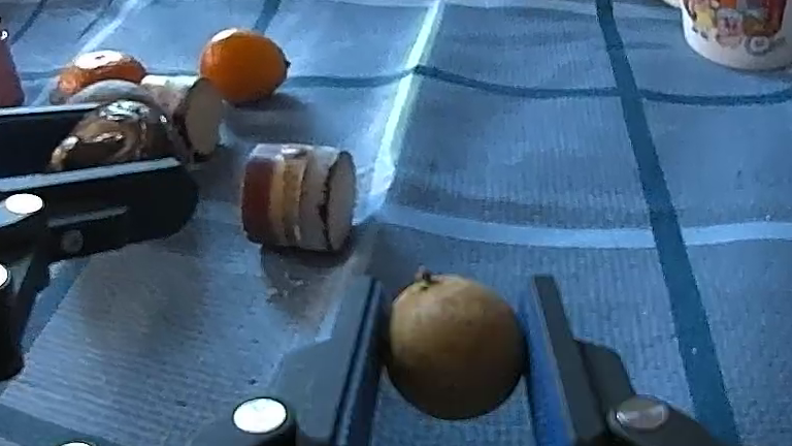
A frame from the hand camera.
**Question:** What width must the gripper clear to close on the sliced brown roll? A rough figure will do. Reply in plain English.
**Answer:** roughly 4 cm

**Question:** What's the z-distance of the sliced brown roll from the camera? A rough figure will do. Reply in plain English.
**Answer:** That's 19 cm.

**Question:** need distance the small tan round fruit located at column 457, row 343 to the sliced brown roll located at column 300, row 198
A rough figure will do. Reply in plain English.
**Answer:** Estimated: 10 cm.

